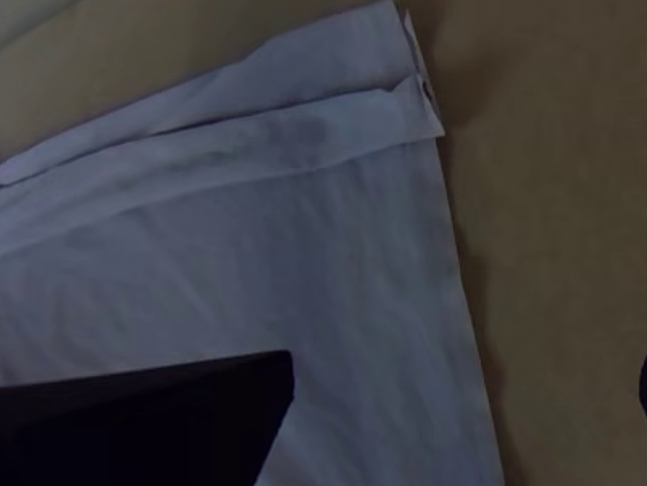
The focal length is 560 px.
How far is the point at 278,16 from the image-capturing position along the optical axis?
389 mm

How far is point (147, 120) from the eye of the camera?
1.293ft

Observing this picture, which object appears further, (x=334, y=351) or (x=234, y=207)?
(x=234, y=207)

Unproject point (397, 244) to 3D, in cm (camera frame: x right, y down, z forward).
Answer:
(4.1, 0.1, 30.7)

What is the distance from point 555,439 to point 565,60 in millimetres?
225

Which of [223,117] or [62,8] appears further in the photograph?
[62,8]

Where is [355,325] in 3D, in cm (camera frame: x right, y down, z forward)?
(1.7, 4.5, 30.3)

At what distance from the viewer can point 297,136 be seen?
34.0 centimetres

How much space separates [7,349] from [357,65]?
34.9 centimetres

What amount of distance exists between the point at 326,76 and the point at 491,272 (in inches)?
6.38

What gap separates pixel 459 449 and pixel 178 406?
0.226m

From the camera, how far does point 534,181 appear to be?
292 millimetres

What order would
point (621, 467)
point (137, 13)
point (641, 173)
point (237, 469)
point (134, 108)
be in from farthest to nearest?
point (137, 13) > point (134, 108) > point (641, 173) > point (621, 467) > point (237, 469)

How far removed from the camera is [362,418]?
0.288 meters

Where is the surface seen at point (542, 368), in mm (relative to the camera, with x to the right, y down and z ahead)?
(110, 66, 264)

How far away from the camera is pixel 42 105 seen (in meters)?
0.460

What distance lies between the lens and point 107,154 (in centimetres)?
39.4

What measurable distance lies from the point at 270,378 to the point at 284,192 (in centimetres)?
24.5

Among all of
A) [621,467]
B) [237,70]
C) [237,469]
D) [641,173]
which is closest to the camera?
[237,469]

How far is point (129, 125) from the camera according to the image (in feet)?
1.311

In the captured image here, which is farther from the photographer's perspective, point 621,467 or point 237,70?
point 237,70

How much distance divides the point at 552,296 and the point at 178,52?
1.079 ft

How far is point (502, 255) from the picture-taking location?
287 mm
